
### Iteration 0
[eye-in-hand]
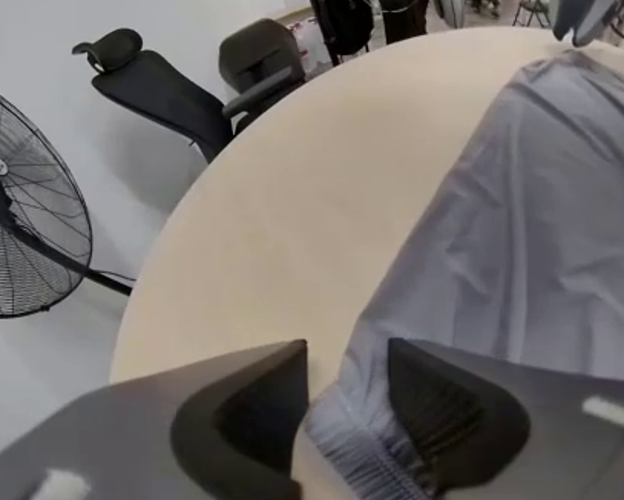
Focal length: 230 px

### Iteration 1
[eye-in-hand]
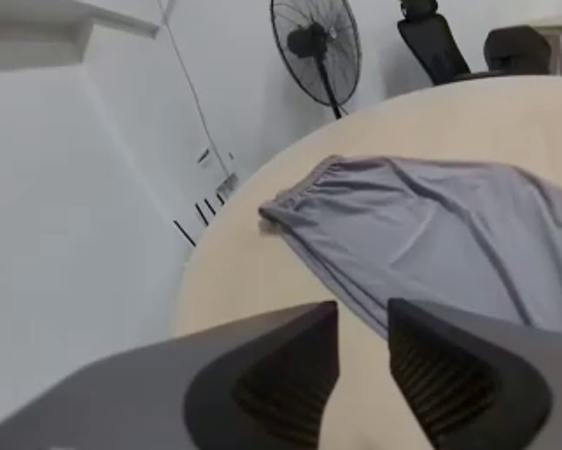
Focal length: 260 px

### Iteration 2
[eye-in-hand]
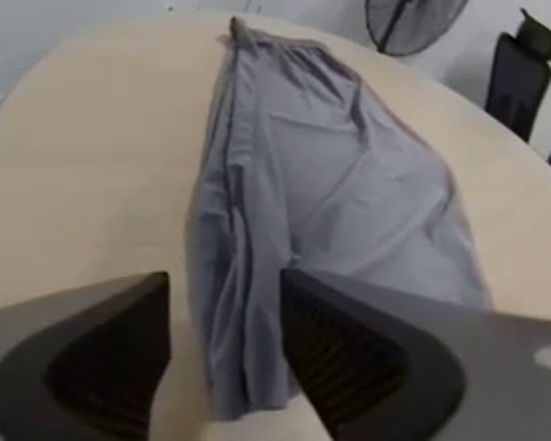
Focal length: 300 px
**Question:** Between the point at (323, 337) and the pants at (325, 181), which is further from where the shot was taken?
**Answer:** Checking the pants at (325, 181) against the point at (323, 337), the farther from the camera turns out to be the pants at (325, 181).

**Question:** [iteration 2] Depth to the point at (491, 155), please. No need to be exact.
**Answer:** In camera coordinates, the point at (491, 155) has a depth of 19 inches.

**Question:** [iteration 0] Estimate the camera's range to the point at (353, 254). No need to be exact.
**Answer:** The depth of the point at (353, 254) is 6 inches.

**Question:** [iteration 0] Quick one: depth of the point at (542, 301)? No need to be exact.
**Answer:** Measured from the camera, the point at (542, 301) is 4 inches away.

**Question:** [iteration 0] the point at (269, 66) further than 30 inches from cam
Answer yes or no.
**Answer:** yes

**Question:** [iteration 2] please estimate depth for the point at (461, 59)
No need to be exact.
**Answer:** From where the picture was taken, the point at (461, 59) is about 57 inches away.

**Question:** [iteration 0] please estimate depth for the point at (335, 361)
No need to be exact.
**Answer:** Seen from the camera, the point at (335, 361) lies at a depth of 5 inches.

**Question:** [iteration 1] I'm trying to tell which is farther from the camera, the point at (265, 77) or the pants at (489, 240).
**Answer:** Between the point at (265, 77) and the pants at (489, 240), the one lying at greater depth is the point at (265, 77).

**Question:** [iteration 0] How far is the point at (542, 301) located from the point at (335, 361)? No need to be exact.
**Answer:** The actual distance between the point at (542, 301) and the point at (335, 361) is close to 5 inches.

